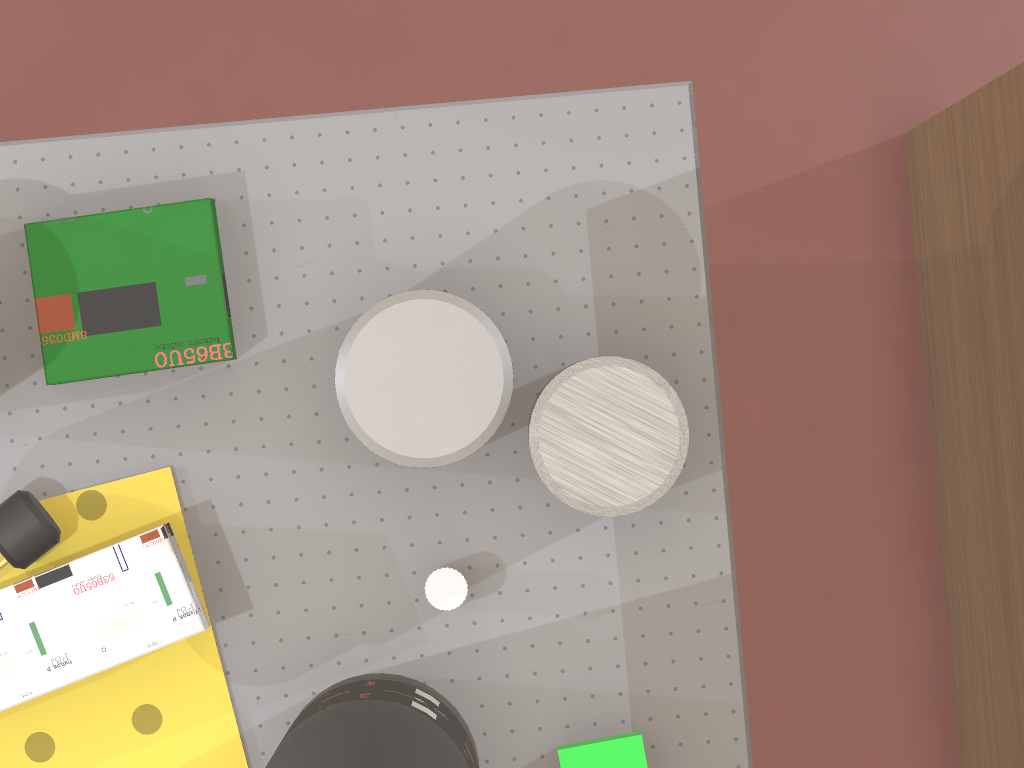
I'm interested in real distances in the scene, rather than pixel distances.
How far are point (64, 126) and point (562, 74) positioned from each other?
1.058 ft

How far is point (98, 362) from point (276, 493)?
9.9cm

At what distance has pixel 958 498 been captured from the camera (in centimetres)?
270.9

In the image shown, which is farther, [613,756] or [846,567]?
[846,567]

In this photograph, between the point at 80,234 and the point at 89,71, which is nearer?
the point at 80,234

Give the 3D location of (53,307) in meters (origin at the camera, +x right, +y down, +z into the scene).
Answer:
(-0.198, -0.033, 1.913)

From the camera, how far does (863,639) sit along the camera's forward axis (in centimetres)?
285.0

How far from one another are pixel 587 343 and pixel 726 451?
0.917 meters

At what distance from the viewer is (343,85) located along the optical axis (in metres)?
2.849

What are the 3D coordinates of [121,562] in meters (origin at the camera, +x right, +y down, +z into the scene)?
(-0.168, 0.077, 1.902)

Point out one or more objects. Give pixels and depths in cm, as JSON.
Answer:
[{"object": "cap", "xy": [446, 587], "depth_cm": 191.5}]

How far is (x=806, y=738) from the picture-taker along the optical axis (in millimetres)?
2850

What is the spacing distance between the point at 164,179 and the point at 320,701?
0.249 meters

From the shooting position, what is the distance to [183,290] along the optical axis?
1913mm

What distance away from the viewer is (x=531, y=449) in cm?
182.2

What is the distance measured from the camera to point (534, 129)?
1.940 m

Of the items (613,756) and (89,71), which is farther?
(89,71)

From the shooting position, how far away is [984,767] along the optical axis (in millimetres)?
2696
